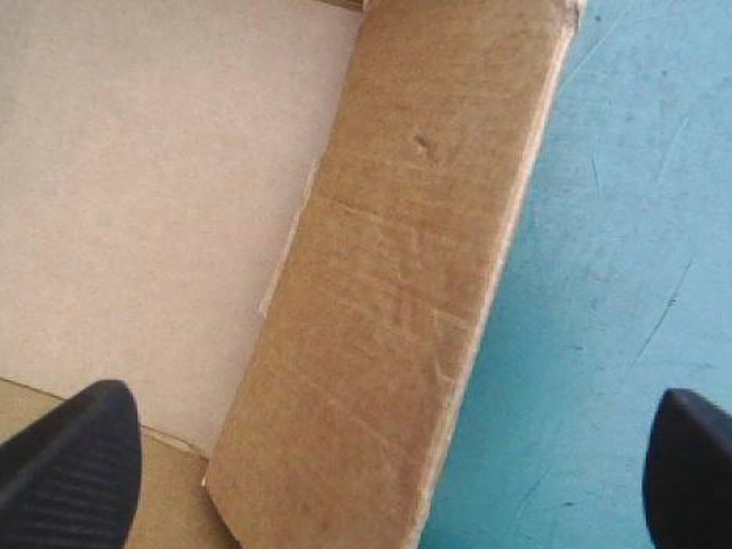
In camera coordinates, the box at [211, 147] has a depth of 29.7cm.
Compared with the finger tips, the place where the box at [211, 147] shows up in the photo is higher.
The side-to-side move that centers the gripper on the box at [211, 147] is 6.9cm to the left.
